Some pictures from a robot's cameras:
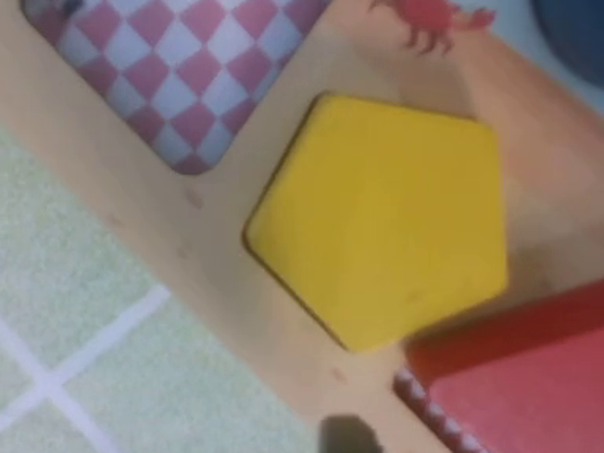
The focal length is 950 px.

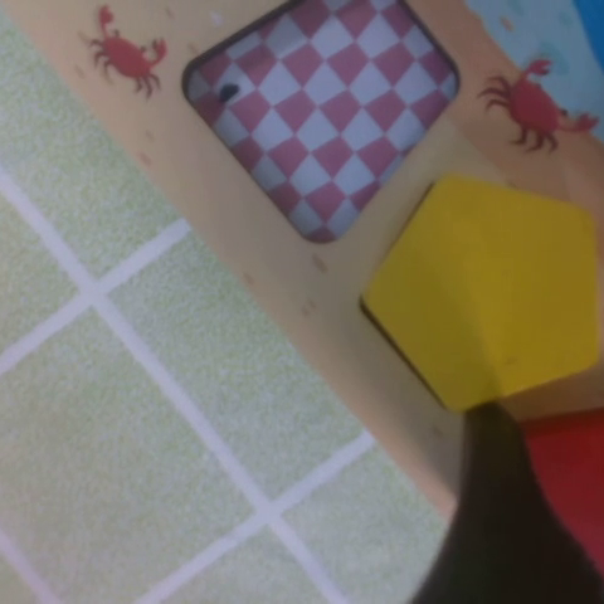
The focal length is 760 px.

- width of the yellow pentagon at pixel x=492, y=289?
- It's about 3.7 cm across.
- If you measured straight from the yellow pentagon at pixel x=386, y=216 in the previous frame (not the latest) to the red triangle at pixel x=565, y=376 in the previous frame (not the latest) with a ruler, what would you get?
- It comes to 3.5 cm.
